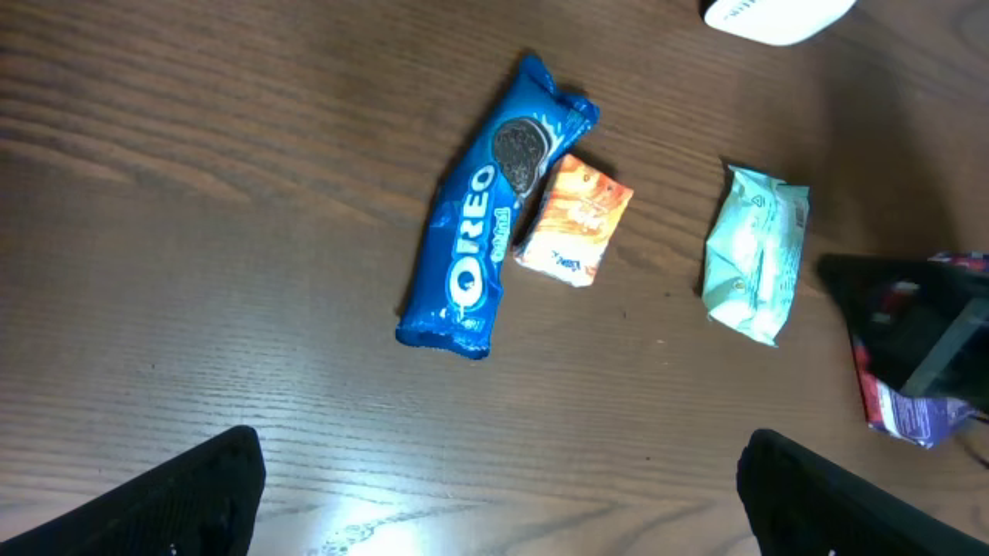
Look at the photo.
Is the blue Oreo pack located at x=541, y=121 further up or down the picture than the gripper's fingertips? The blue Oreo pack located at x=541, y=121 is further up in the picture.
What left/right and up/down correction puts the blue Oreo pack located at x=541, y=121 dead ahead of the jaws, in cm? Go 2.6 cm to the right and 2.5 cm up.
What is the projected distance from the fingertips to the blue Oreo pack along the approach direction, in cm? Roughly 24.3 cm.
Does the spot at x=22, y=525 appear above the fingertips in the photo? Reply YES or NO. NO.
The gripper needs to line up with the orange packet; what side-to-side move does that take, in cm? 5.4 cm to the right, approximately.
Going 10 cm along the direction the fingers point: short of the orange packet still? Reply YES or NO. YES
